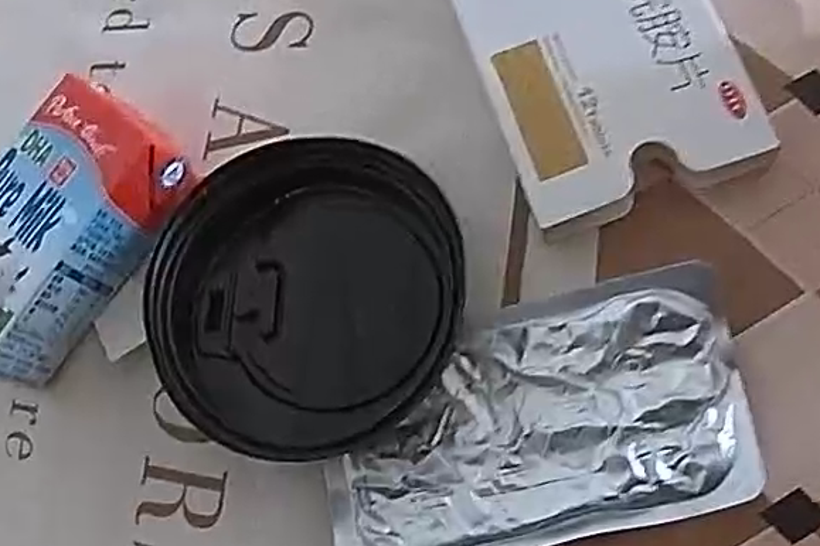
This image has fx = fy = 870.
Would rotating the camera to the right push the small milk carton located at (85,187) further from the centre of view?
=> yes
Was the camera aimed too far left to have the small milk carton located at (85,187) centred?
=> no
